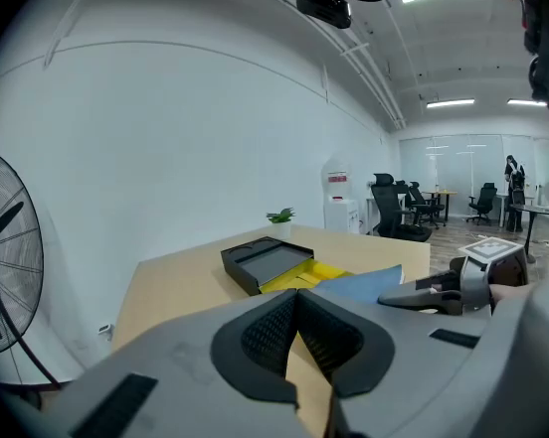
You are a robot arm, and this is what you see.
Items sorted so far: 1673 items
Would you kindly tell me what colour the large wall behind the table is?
The wall is white.

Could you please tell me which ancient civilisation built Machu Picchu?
The Inca civilisation

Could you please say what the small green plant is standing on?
The small green plant is standing on the table.

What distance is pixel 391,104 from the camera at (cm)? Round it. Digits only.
215

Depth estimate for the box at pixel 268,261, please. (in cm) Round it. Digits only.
43

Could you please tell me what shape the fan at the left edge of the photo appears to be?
The fan appears to be round.

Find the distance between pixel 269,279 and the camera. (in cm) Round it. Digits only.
34

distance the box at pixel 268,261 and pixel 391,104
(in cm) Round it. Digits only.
396

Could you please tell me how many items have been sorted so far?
So far, 1673 items have been sorted.

